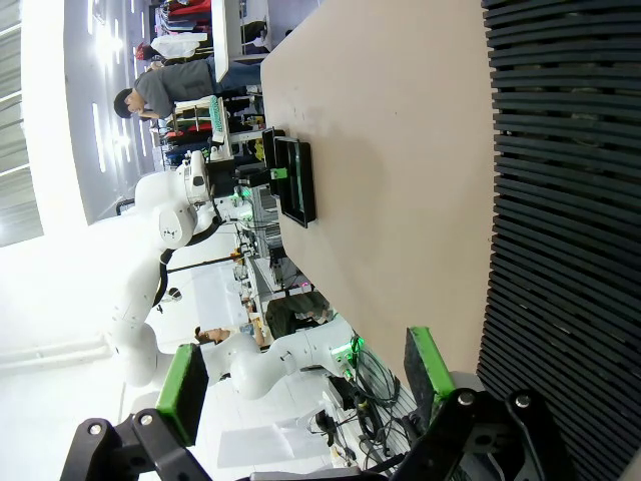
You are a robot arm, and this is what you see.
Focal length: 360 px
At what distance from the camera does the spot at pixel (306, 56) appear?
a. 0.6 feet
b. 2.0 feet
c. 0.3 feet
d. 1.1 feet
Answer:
b
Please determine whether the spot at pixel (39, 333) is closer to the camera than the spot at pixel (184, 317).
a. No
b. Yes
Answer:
a
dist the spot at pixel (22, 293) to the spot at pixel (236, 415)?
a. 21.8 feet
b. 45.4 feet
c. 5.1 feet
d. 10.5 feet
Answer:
d
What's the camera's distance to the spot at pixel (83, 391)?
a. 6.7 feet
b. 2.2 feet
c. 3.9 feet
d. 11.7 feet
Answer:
d
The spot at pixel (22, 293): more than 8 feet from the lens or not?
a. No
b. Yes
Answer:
b
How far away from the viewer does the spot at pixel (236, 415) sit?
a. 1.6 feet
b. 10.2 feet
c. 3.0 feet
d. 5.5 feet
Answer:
b
